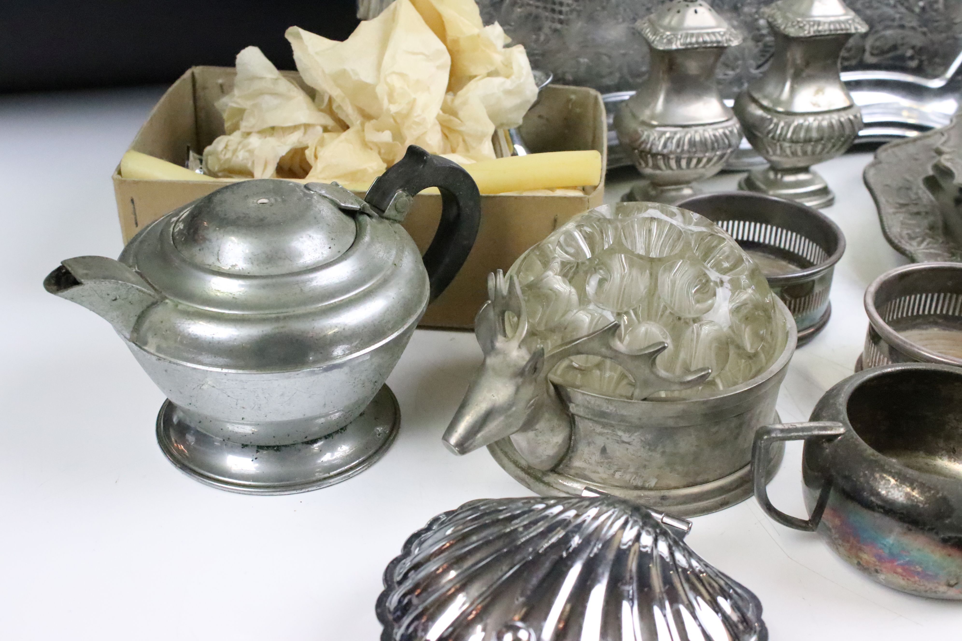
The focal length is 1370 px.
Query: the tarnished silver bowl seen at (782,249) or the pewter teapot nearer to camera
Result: the pewter teapot
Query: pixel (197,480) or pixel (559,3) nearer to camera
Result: pixel (197,480)
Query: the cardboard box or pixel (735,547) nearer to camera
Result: pixel (735,547)
